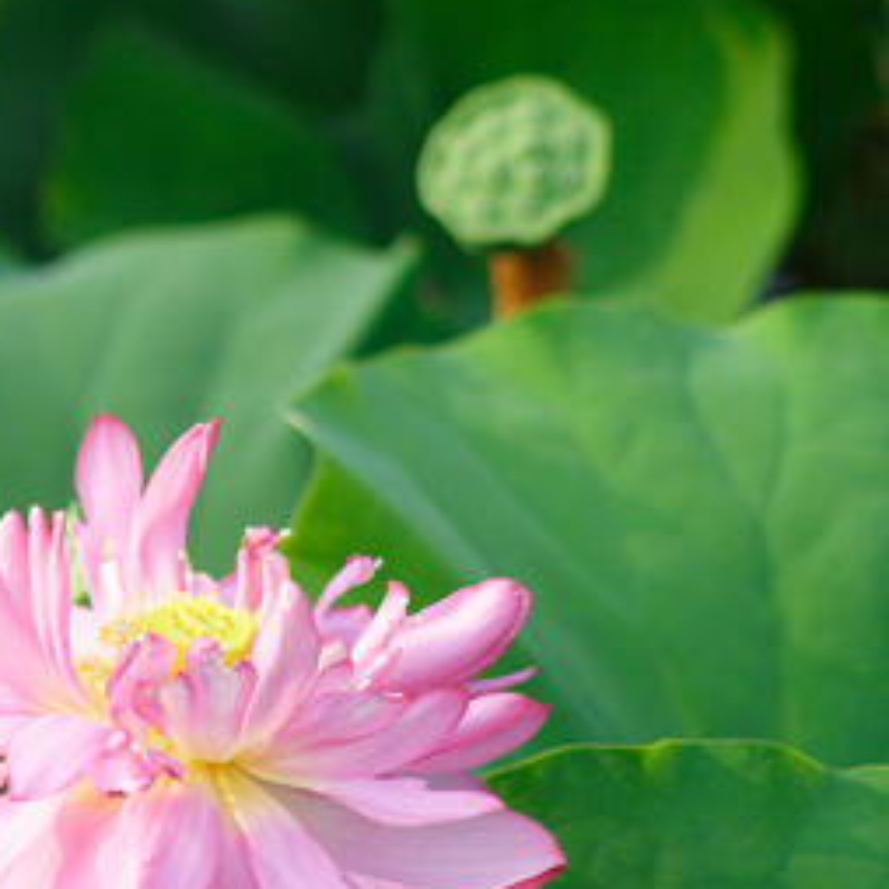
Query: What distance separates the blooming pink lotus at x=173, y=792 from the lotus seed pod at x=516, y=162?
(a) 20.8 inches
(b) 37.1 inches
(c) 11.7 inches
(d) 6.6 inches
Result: (c) 11.7 inches
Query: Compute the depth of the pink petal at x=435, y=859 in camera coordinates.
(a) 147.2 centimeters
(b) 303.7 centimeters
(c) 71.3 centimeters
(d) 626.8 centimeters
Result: (c) 71.3 centimeters
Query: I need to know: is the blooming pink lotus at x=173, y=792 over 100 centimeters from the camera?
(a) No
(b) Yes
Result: (a) No
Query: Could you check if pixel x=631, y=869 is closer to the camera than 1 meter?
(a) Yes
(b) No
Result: (a) Yes
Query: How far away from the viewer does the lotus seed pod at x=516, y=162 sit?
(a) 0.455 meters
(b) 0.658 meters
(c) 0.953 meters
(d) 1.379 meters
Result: (c) 0.953 meters
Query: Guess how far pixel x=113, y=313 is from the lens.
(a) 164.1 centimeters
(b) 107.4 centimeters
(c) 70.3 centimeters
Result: (b) 107.4 centimeters
